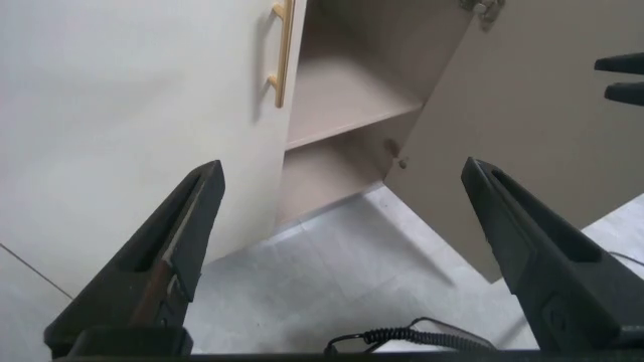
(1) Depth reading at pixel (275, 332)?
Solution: 29.6 in.
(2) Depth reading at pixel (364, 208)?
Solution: 38.3 in.
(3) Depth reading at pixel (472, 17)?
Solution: 23.8 in.
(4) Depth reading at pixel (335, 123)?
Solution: 25.1 in.
